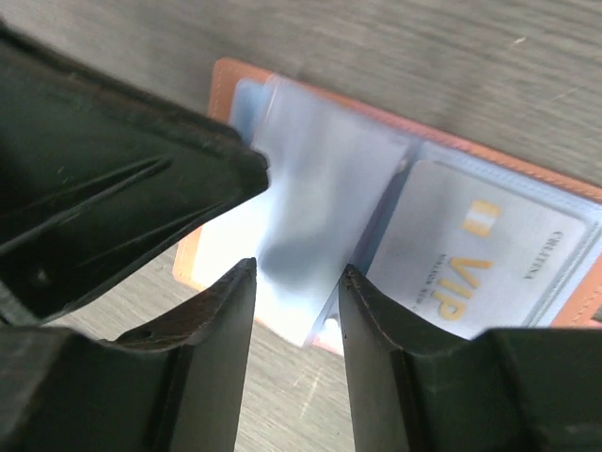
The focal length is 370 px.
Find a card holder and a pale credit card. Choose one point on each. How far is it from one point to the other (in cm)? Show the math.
Card holder: pixel (565, 298), depth ≈ 12.5 cm
Pale credit card: pixel (471, 254), depth ≈ 13.3 cm
Offset across the image ≈ 3.2 cm
Depth offset = 13.3 − 12.5 = 0.8 cm
Distance = √(offset across the image² + depth offset²) = √(3.2² + 0.8²) = 3.3 cm
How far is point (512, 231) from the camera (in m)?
0.125
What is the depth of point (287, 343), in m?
0.178
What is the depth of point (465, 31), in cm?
11.4
